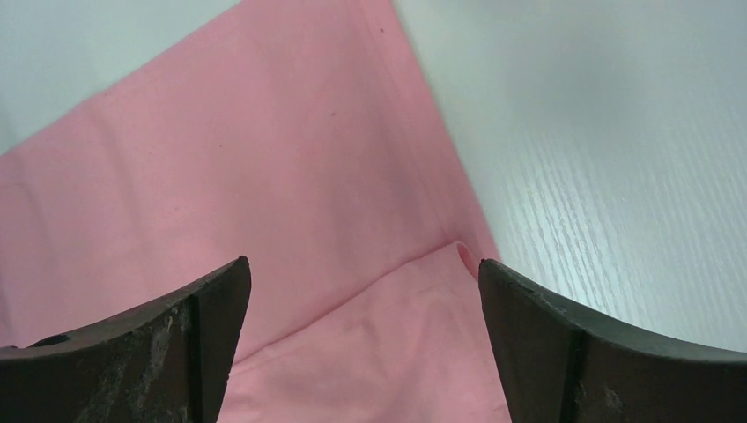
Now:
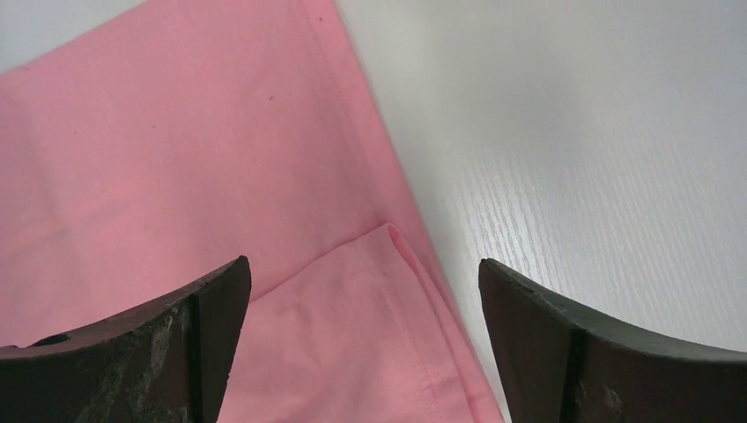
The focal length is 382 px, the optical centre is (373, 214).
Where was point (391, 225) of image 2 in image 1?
[460, 242]
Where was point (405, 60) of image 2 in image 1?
[470, 68]
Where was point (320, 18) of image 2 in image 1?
[379, 30]
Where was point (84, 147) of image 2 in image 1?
[157, 169]
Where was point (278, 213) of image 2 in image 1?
[343, 229]
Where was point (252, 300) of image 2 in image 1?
[319, 315]
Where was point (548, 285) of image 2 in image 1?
[632, 302]
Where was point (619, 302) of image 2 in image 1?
[718, 323]
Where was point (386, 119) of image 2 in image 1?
[451, 131]
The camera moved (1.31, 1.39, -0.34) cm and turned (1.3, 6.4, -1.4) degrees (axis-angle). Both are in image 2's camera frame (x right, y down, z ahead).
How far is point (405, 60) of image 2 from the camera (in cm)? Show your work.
Match in image 1: (470, 68)
Lens distortion: small
With the camera's turn undone = (470, 68) rotated by (-1.3, -6.4, 1.4) degrees = (428, 83)
Parallax in x = 428 - 405 = 23 px
Pixels from centre = 428 - 373 = 55 px
Depth = (focal length * move right - pixels from centre * move ahead) / parallax = (382 * 1.31 - 55 * (-0.34)) / 23 = (500.42 - (-18.7)) / 23 = 519.12 / 23 = 22.6 cm
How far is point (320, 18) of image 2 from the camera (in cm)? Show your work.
Match in image 1: (379, 30)
Lens distortion: small
With the camera's turn undone = (379, 30) rotated by (-1.3, -6.4, 1.4) degrees = (341, 40)
Parallax in y = 40 - 18 = 22 px
Pixels from centre = 40 - 214 = -174 px
Depth = (focal length * move down - pixels from centre * move ahead) / parallax = (382 * 1.39 - (-174) * (-0.34)) / 22 = (530.98 - 59.16) / 22 = 471.82 / 22 = 21.4 cm
